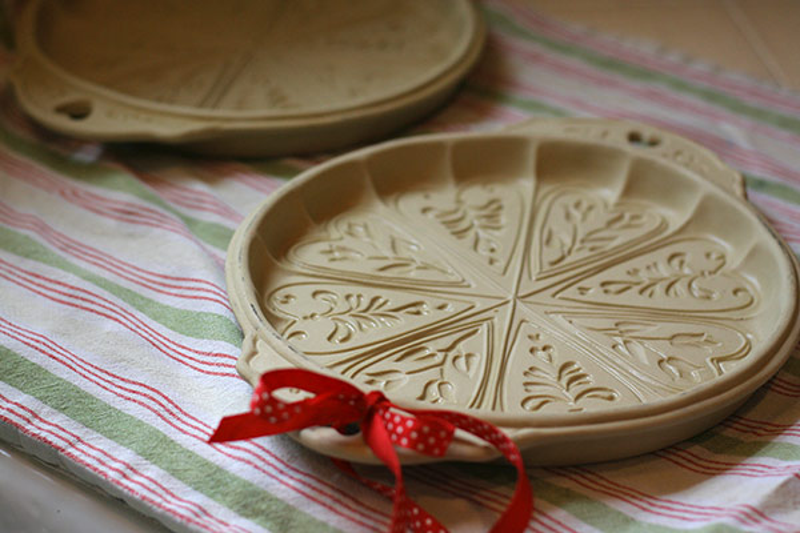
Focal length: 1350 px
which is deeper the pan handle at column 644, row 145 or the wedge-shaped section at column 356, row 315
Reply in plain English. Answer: Depth comparison of the pan handle at column 644, row 145 and the wedge-shaped section at column 356, row 315: the farther is the pan handle.
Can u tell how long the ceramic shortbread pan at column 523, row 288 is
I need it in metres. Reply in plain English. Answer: Measured end to end, the ceramic shortbread pan at column 523, row 288 is approximately 0.256 m.
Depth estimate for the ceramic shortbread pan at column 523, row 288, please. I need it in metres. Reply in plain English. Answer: From the viewpoint of this photo, the ceramic shortbread pan at column 523, row 288 is 0.607 m away.
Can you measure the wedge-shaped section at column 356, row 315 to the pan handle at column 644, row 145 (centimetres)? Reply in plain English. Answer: The vector from the wedge-shaped section at column 356, row 315 to the pan handle at column 644, row 145 has a length of 20.2 cm.
